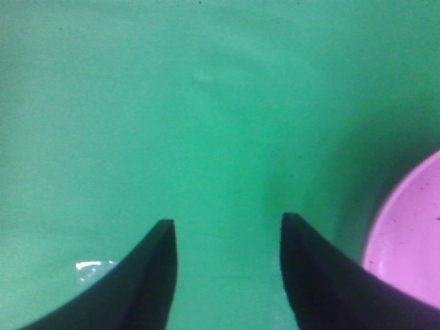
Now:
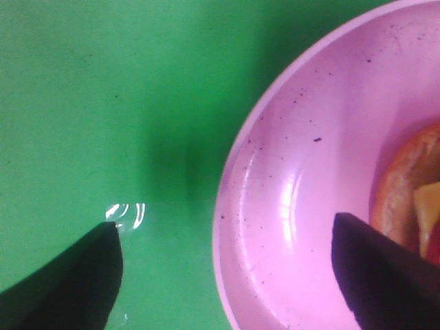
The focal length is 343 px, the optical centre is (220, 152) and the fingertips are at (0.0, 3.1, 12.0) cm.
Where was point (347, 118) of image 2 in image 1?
out of view
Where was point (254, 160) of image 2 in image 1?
[389, 228]
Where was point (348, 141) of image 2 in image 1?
out of view
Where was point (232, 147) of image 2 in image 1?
[374, 216]
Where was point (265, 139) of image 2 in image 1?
[398, 214]
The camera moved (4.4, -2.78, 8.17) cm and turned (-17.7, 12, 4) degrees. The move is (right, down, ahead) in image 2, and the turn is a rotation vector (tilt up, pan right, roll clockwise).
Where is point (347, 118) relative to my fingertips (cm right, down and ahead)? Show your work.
Match in image 1: out of view, so can't triangulate
Estimated depth: about 16.5 cm
Right of the camera = (x - centre x) * depth / focal length = (347 - 220) * 16.5 / 343 = 6.1 cm
Down from the camera = (y - centre y) * depth / focal length = (118 - 152) * 16.5 / 343 = -1.6 cm
Offset = (right, down, depth) - fingertips = (6.1, -1.6, 16.5) - (0.0, 3.1, 12.0) = (6.1, -4.7, 4.5) cm
If I closed now, would that point be between the fingertips? no
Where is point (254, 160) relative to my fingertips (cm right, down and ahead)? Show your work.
Match in image 1: (389, 228)
Lens distortion: small
Without the rotation = (389, 228) rotated by (17.7, -12, -4) degrees = (306, 110)
Parallax in x = 306 - 254 = 52 px
Pixels from centre = 306 - 220 = 86 px
Depth = (focal length * move right - pixels from centre * move ahead) / parallax = (343 * 4.4 - 86 * 8.17) / 52 = (1509.2 - 702.62) / 52 = 806.58 / 52 = 15.5 cm
Right of the camera = (x - centre x) * depth / focal length = (254 - 220) * 15.5 / 343 = 1.5 cm
Down from the camera = (y - centre y) * depth / focal length = (160 - 152) * 15.5 / 343 = 0.4 cm
Offset = (right, down, depth) - fingertips = (1.5, 0.4, 15.5) - (0.0, 3.1, 12.0) = (1.5, -2.7, 3.5) cm
If I closed now, would that point be between the fingertips? no
